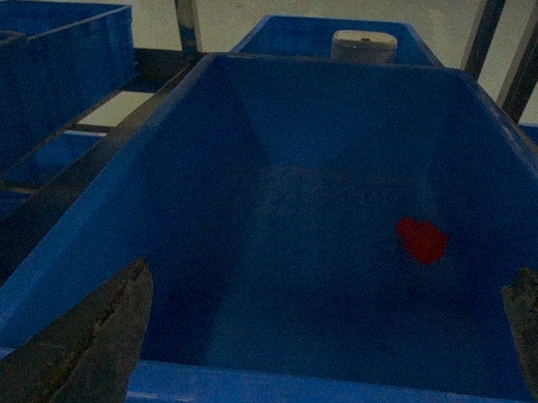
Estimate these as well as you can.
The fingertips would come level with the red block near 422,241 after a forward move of 30.9 cm.
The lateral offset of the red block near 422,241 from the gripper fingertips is 13.6 cm to the right.
